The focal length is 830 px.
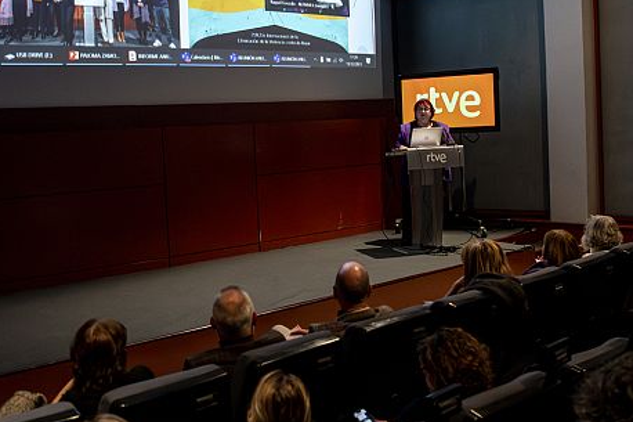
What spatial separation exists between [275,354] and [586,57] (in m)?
5.95

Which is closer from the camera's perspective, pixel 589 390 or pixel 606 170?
pixel 589 390

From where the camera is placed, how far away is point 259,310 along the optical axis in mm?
4693

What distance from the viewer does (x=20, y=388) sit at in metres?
3.77

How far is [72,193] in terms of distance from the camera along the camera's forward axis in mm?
5623

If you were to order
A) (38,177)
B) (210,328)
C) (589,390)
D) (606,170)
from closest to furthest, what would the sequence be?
(589,390) → (210,328) → (38,177) → (606,170)

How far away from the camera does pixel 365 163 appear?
753 centimetres

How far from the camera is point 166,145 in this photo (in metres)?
6.13

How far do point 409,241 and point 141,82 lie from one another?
2.50 m

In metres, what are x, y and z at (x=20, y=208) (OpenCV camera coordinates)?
(-1.97, -0.02, 5.38)

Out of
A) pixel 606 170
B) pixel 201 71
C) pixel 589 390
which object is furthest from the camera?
pixel 606 170

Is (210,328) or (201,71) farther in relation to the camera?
(201,71)

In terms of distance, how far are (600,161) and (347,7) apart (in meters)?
2.69

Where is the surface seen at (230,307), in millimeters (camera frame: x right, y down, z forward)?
(-294, 326, 2798)

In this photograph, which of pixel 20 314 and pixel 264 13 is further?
pixel 264 13

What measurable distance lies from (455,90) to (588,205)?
157cm

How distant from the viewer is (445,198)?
28.6ft

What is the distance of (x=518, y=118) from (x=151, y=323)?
489 centimetres

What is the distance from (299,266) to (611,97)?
346 cm

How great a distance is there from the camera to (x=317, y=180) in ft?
23.4

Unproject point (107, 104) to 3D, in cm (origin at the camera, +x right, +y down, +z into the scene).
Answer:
(-153, -78, 595)

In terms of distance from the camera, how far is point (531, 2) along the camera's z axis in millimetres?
7898

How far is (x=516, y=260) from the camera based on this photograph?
671cm
